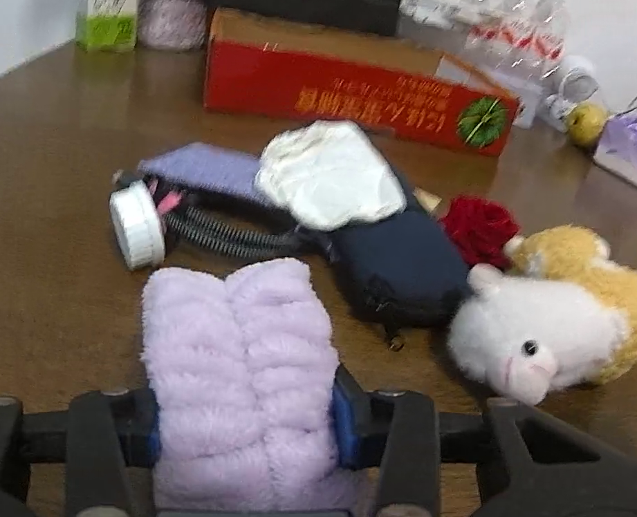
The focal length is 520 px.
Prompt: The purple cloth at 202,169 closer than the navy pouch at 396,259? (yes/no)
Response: no

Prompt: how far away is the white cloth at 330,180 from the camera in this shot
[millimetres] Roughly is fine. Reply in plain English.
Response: The white cloth at 330,180 is at a depth of 287 mm.

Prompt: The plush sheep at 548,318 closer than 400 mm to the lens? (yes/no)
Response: yes

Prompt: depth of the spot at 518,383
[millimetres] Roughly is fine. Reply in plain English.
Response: Judging by eye, the spot at 518,383 is 200 mm from the camera.

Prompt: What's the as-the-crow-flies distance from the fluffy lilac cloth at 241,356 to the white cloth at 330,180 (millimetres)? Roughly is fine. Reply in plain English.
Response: The vector from the fluffy lilac cloth at 241,356 to the white cloth at 330,180 has a length of 180 mm.

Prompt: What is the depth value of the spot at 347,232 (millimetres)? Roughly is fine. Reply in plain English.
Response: The range from the camera to the spot at 347,232 is 268 mm.

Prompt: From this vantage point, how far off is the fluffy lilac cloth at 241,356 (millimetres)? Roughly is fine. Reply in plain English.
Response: The distance between the lens and the fluffy lilac cloth at 241,356 is 122 mm.

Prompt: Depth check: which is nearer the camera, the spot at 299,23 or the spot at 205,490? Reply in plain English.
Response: When the spot at 299,23 and the spot at 205,490 are compared by distance to the camera, the closer is the spot at 205,490.

